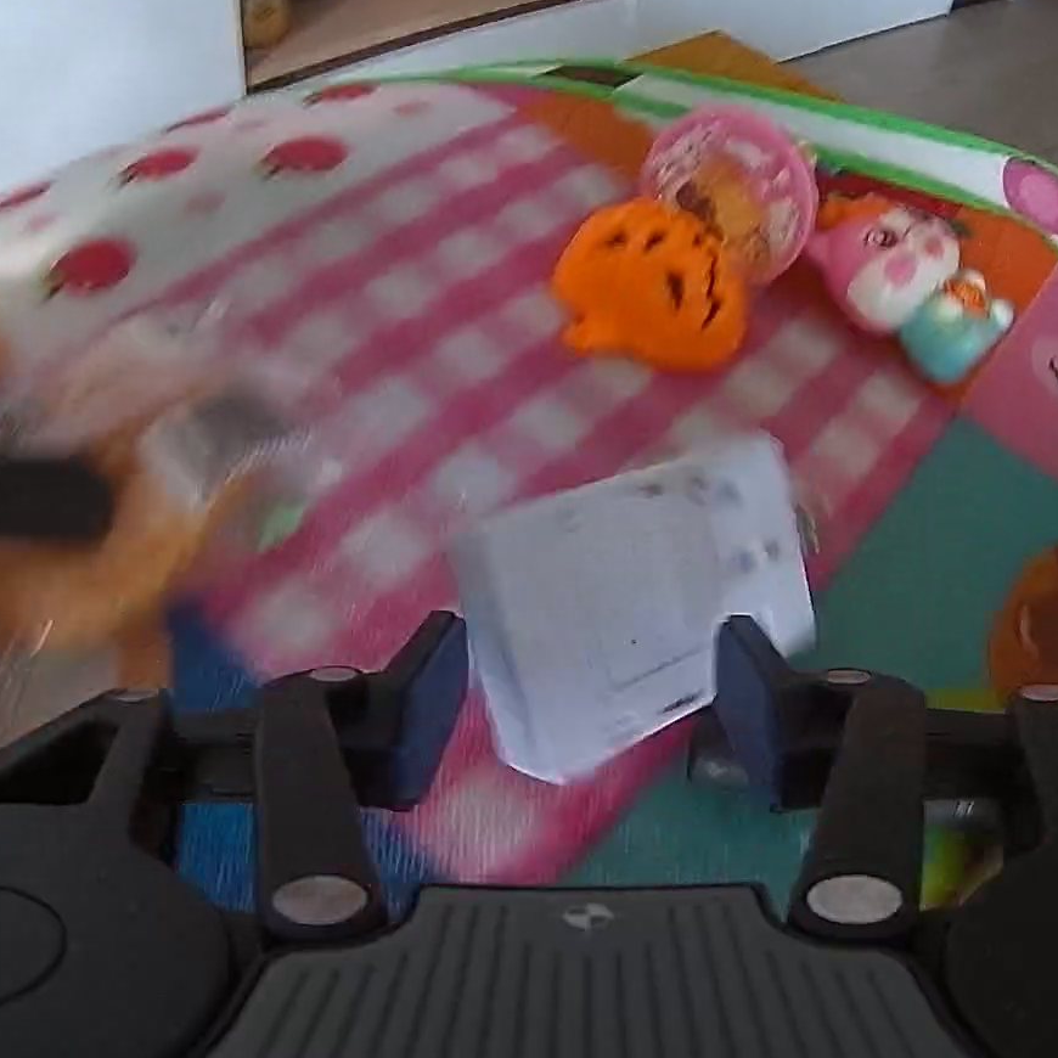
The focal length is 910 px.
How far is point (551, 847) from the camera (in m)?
0.167
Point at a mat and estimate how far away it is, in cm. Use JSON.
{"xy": [394, 328], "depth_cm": 24.7}
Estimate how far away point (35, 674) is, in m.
0.168
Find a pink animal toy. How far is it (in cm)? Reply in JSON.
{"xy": [899, 280], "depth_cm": 25.1}
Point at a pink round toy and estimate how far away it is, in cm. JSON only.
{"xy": [735, 183], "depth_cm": 26.0}
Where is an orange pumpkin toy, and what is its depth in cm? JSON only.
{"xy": [656, 304], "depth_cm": 24.4}
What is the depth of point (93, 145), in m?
0.726
